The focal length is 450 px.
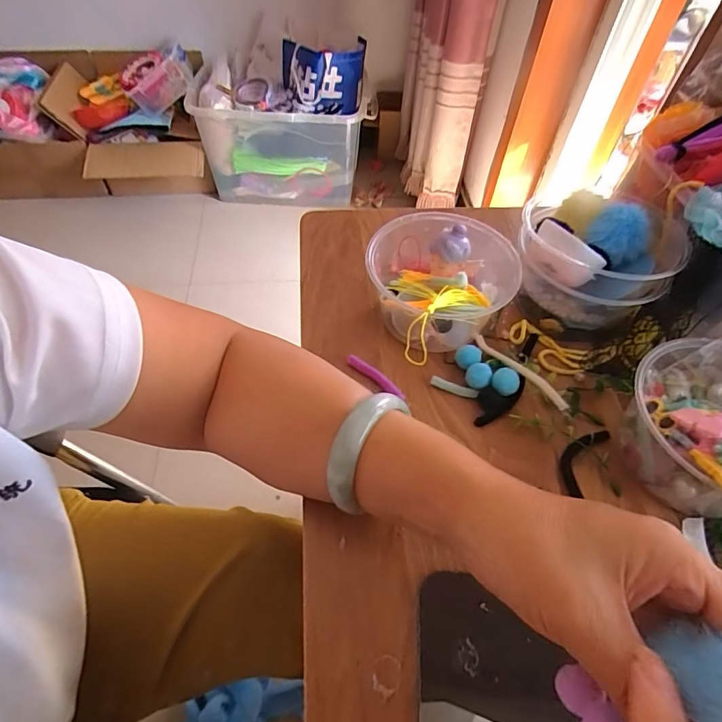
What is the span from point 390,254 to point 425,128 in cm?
110.0

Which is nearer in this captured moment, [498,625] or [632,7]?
[498,625]

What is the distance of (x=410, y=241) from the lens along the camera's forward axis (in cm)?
38.4

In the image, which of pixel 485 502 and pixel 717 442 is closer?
pixel 485 502

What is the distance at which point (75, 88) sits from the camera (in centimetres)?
139.1

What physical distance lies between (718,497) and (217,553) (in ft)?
1.191

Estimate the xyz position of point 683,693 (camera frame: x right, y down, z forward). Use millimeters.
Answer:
(108, 112, 152)

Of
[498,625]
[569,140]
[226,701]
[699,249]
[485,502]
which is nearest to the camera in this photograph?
[485,502]

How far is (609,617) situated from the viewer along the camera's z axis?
0.538ft

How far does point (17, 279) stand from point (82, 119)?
1514 mm

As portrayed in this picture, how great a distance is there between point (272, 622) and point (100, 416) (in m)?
0.227

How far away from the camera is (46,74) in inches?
53.50

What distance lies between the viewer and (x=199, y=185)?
1.489m

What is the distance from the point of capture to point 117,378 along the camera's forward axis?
0.792 ft

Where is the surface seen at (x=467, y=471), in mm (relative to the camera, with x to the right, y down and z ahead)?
(50, 52, 214)

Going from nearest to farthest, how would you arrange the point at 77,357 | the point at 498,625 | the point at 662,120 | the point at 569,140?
the point at 77,357 < the point at 498,625 < the point at 662,120 < the point at 569,140

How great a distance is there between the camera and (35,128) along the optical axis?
1.348 m

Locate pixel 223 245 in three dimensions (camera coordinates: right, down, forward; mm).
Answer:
(-516, -434, 1699)

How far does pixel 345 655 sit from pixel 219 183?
1.552m

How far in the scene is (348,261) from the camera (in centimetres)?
42.2

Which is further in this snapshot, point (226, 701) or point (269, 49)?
point (269, 49)

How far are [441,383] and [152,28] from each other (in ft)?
5.294

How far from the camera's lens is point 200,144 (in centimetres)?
141.6
